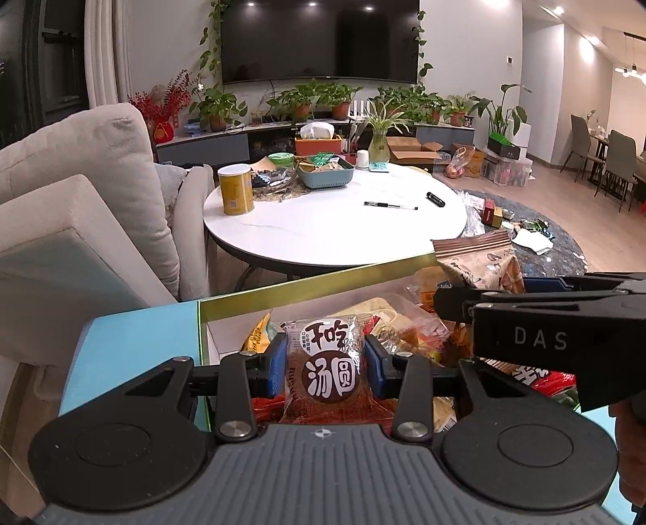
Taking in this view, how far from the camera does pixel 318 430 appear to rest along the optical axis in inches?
2.41

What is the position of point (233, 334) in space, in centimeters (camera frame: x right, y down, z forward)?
(-8.0, 5.5, 25.6)

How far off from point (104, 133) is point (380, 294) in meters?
0.370

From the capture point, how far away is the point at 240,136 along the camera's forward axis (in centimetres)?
192.5

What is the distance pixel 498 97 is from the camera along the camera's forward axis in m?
2.390

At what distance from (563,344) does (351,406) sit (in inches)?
3.68

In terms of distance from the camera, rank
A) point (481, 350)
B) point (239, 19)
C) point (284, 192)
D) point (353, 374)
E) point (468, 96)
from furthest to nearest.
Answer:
point (468, 96)
point (239, 19)
point (284, 192)
point (353, 374)
point (481, 350)

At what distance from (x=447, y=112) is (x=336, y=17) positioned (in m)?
1.246

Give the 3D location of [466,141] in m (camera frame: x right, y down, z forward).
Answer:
(1.310, -1.192, 2.361)

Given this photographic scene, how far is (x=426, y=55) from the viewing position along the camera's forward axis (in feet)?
6.623

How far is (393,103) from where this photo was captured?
2.125 meters

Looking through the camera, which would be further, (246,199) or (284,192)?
(284,192)

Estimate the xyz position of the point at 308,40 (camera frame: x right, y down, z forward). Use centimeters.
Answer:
(-11.3, -171.5, 176.8)

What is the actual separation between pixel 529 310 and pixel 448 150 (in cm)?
271.6

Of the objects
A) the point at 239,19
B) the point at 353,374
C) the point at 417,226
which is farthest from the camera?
the point at 239,19

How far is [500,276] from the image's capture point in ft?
0.504

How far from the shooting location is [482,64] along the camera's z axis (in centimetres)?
214.0

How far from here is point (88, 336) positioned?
27.2 cm

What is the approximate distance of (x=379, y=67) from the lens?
2.006m

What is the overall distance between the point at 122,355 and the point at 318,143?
0.958 meters

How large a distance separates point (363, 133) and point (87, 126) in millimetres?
1000

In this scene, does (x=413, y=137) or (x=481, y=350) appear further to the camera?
(x=413, y=137)
